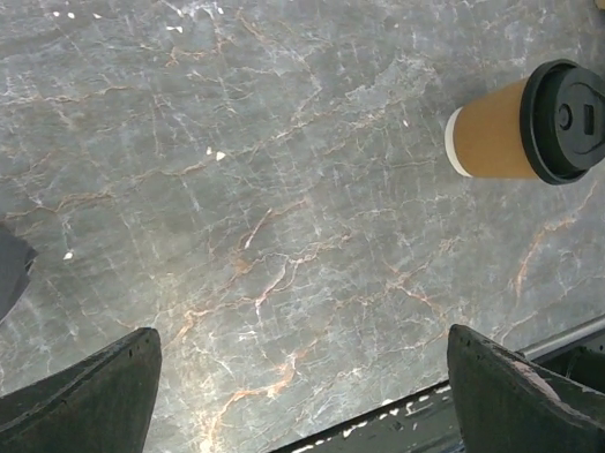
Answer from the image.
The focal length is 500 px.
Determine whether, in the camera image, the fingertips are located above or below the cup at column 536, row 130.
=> below
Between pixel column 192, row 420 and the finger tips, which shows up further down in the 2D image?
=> pixel column 192, row 420
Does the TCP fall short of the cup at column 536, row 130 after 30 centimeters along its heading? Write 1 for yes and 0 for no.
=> 0
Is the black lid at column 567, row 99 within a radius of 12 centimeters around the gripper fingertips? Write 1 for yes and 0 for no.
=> 0
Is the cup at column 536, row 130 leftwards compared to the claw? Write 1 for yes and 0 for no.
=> 0
